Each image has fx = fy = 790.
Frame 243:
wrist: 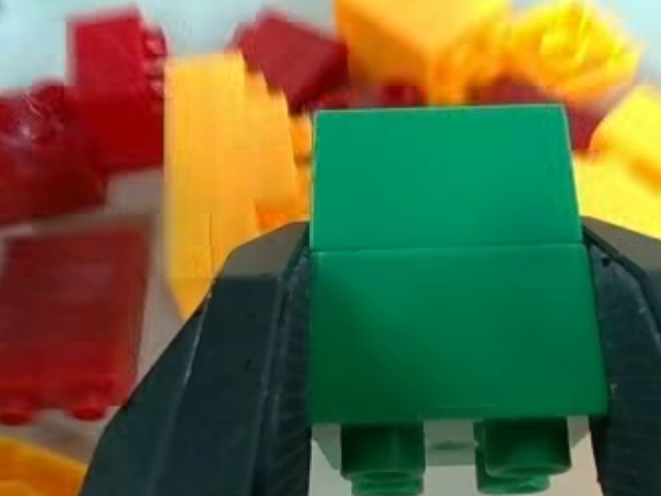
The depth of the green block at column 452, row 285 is 0.086 m.
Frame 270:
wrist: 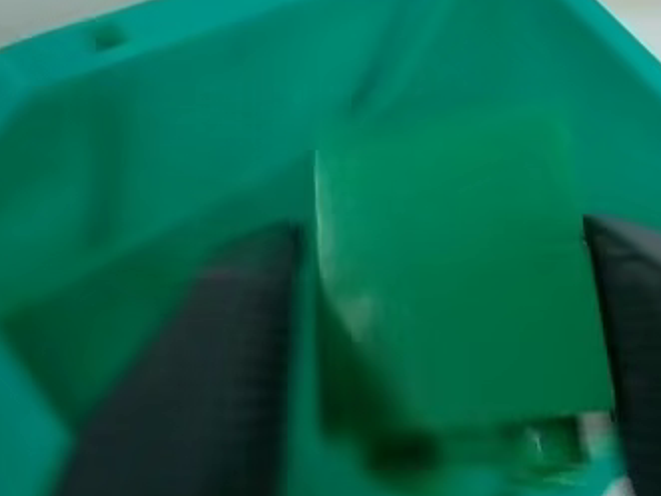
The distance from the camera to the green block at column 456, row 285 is 0.088 m.
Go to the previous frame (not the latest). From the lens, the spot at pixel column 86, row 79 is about 0.196 m away.
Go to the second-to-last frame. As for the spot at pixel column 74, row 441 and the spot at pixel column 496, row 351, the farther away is the spot at pixel column 74, row 441.
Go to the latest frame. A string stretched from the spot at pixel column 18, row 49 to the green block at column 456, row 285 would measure 0.088 m.
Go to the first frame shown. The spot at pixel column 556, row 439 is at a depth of 0.083 m.
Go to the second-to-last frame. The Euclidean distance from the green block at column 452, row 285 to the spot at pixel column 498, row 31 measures 0.134 m.
